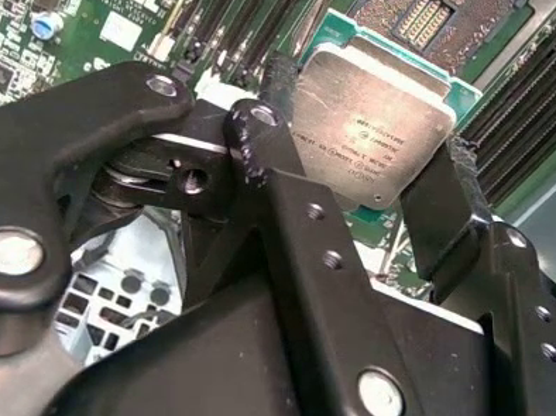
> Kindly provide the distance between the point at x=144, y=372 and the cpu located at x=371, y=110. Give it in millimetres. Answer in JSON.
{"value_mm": 93}
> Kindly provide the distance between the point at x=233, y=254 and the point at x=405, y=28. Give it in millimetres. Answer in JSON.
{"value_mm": 141}
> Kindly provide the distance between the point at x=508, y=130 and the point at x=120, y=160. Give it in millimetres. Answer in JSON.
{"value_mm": 176}
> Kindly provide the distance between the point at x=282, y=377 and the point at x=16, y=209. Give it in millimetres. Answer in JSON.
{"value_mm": 38}
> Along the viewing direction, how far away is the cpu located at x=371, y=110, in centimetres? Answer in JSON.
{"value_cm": 13.7}
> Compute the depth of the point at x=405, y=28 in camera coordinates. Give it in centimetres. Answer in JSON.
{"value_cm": 20.3}
